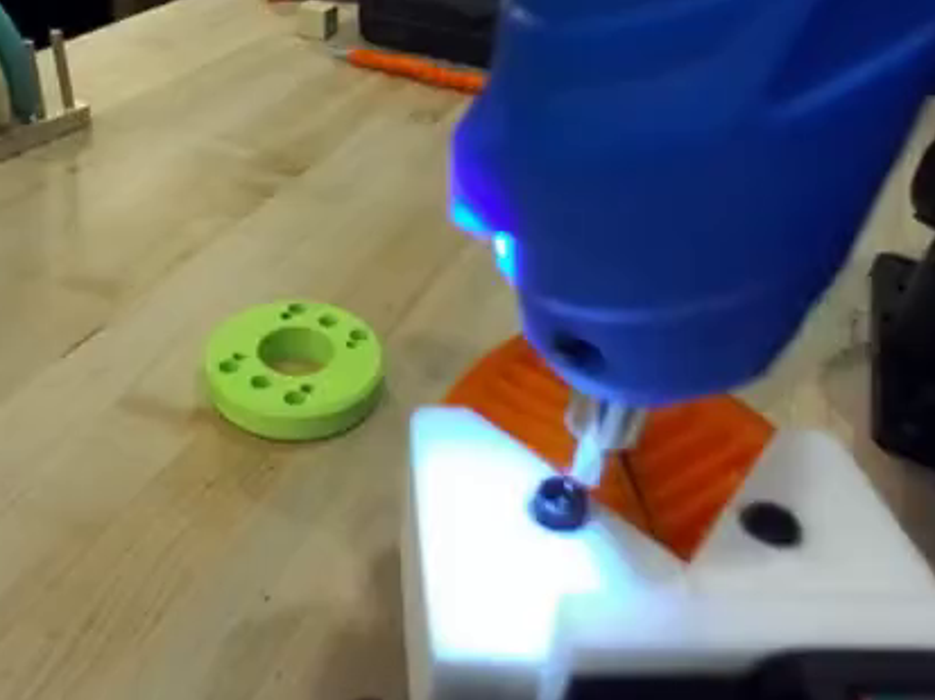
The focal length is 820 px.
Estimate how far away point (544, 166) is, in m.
0.102
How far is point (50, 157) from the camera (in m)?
0.594
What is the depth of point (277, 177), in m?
0.593
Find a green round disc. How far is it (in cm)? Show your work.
Pixel: (295, 352)
Edge pixels: (204, 371), (381, 371)
Size in the image = 381 − 204 = 177 px
Actual size ≈ 8.5 cm
Distance from the camera = focal length × actual size ÷ size in the image = 820 × 8.5 ÷ 177 = 39.4 cm
